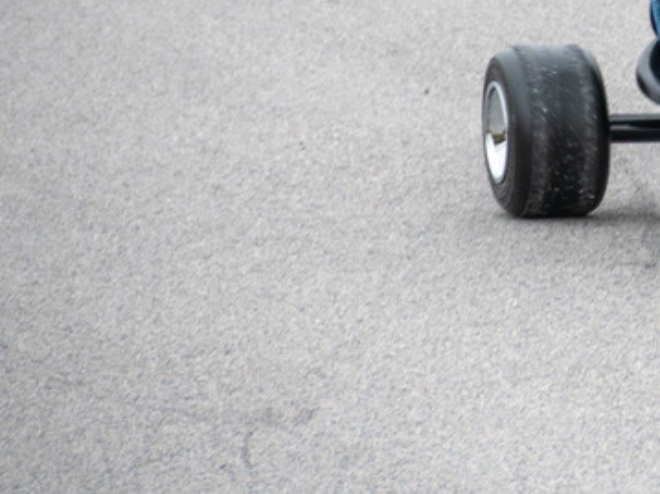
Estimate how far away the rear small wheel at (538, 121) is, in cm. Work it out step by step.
Opposite edges: (543, 44), (543, 217)
True size ~ 25.7 cm
Size in pixels = 217 - 44 = 173 px
Focal length ~ 15520 px
Distance = focal length * true size / size in pixels = 15520 * 25.7 / 173 = 2305.6 cm
